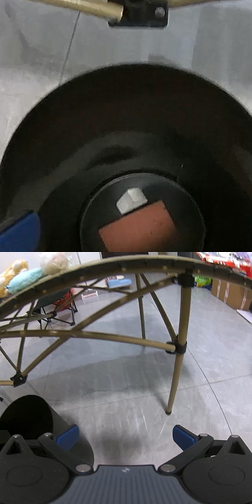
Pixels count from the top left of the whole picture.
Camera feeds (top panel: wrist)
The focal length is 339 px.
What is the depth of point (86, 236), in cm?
47.6
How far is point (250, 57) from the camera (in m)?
0.617
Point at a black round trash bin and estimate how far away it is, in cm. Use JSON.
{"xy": [245, 118], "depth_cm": 26.4}
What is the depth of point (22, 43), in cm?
63.0
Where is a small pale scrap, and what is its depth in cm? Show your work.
Position in the image: (130, 201)
Opposite edges: (116, 206), (143, 193)
Size in pixels = sqrt((143 - 116)^2 + (206 - 193)^2) = 30 px
Real size: about 4.5 cm
Distance = focal length * real size / size in pixels = 339 * 4.5 / 30 = 50.9 cm
